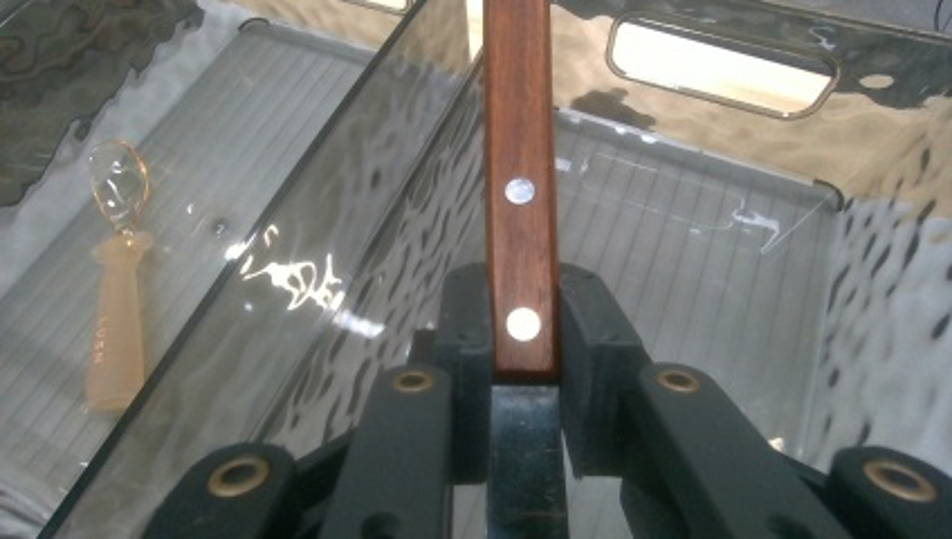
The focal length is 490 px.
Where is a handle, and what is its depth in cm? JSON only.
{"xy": [117, 364], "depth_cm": 19.2}
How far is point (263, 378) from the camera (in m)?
0.170
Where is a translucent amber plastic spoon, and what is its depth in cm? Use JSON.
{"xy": [117, 167], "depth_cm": 23.9}
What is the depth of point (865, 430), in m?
0.146
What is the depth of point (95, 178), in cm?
23.5
